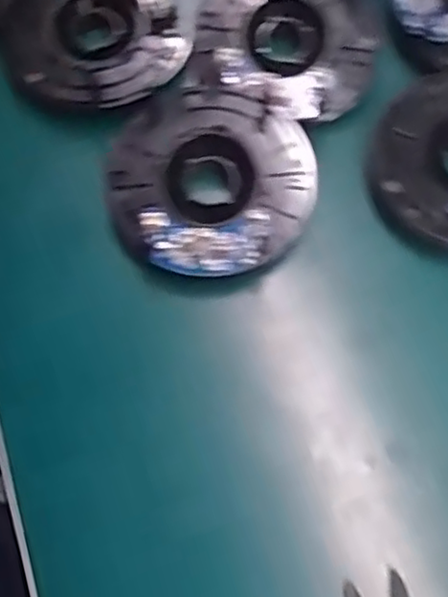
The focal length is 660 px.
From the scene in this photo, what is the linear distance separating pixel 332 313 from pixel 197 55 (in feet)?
0.532

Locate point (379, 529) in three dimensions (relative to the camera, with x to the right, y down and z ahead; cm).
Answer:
(7.2, 10.7, 30.4)

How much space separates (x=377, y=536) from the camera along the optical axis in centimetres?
30.3

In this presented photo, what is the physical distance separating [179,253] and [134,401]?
83 mm

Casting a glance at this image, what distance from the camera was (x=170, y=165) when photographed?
0.345m

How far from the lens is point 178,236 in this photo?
32.5 centimetres

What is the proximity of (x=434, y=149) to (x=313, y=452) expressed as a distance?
170mm

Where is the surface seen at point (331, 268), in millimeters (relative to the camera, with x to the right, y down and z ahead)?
(56, -16, 343)

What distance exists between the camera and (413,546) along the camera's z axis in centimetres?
30.5

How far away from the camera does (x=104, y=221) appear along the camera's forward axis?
34.4 cm

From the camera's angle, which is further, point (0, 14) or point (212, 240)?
point (0, 14)

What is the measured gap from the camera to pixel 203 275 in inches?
12.89

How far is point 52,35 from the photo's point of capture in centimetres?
36.7

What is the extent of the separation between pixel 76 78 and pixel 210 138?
0.084 metres

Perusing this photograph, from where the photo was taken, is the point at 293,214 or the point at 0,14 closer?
the point at 293,214

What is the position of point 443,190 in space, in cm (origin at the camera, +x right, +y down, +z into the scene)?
(11.5, -5.6, 34.3)

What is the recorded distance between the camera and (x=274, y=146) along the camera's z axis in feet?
1.142

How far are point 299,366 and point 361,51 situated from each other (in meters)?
0.180

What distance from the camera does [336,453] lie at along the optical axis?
31.5cm

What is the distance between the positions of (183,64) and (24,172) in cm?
10.6
